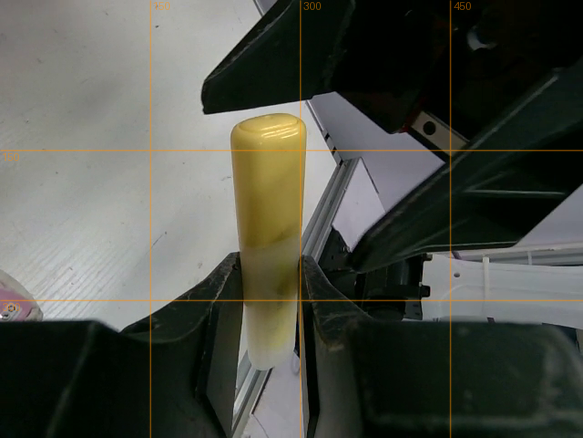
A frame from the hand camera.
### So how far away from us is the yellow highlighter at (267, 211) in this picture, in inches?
Around 4.5 inches.

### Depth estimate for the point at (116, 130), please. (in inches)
Around 11.6 inches.

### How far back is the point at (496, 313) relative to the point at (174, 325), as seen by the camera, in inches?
Around 11.9 inches.

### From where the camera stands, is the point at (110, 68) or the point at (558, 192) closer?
The point at (558, 192).

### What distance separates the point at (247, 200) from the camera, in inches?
Around 4.5 inches.

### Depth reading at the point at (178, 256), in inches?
Around 12.9 inches.

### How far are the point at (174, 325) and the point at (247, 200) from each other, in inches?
Around 1.9 inches.

